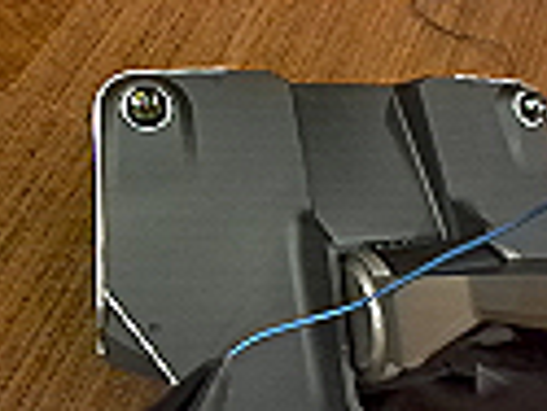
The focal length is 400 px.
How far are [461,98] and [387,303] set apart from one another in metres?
0.370

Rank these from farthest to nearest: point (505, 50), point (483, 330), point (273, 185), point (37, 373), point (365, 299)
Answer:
point (505, 50) → point (37, 373) → point (273, 185) → point (365, 299) → point (483, 330)

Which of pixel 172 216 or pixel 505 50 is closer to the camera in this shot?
pixel 172 216

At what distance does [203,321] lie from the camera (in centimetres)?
40.3

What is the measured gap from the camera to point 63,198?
680mm

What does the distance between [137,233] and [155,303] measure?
7.3cm

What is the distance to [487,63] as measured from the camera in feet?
3.209

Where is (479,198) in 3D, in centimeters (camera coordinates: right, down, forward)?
(27.5, -0.9, 52.1)

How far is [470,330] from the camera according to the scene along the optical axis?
26.8cm

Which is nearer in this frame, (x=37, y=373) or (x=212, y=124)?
(x=212, y=124)

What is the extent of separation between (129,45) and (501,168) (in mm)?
671

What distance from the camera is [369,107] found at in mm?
549

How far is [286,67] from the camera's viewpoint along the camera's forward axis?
0.827 meters

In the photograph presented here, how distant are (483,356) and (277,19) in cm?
77.5

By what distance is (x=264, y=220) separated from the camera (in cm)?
43.5

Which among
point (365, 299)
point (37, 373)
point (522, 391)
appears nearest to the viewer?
point (522, 391)

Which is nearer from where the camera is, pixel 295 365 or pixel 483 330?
pixel 483 330

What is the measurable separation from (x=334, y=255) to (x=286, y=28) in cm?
60.8

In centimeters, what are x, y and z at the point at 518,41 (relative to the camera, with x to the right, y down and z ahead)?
(64.2, -43.1, 101.5)

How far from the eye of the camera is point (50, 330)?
25.41 inches

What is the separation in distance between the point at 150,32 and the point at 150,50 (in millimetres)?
36

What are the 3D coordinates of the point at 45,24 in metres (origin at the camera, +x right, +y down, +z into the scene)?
(-0.404, -0.324, 0.722)

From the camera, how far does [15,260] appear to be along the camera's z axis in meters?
0.650
